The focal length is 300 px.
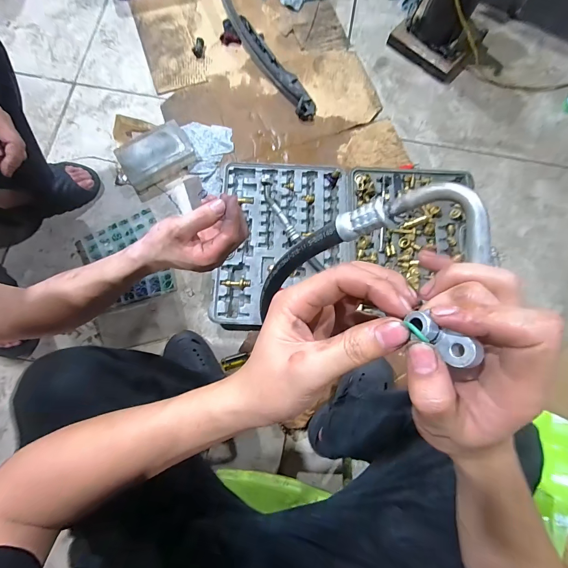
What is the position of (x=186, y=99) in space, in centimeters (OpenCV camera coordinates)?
(-30.9, -58.3, 93.9)

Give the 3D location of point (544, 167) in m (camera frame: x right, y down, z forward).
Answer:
(0.799, -0.357, 0.913)

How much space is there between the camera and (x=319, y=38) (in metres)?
1.003

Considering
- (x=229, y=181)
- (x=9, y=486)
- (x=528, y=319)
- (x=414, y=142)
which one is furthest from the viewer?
(x=414, y=142)

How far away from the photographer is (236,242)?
1.169 feet

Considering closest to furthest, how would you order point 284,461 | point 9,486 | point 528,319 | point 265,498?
point 528,319
point 9,486
point 265,498
point 284,461

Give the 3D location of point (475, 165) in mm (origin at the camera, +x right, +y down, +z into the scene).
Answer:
(579, -357, 898)

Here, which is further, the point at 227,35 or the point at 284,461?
the point at 227,35

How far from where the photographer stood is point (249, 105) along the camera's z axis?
2.998ft

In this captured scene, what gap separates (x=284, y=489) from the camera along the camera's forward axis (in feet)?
1.679

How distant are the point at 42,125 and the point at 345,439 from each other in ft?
3.888

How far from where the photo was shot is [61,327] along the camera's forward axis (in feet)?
1.352

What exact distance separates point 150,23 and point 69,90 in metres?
0.353

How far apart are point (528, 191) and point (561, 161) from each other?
16.0 centimetres

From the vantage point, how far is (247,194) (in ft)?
2.724

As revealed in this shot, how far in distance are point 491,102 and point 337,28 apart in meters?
0.569

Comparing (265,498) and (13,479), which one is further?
(265,498)

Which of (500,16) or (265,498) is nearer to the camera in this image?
(265,498)

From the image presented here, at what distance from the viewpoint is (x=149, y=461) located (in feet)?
0.687

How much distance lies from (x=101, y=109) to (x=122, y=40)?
11.15 inches

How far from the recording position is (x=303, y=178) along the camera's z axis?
840 millimetres

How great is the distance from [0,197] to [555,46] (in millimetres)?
1764

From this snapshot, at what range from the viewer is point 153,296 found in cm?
77.0
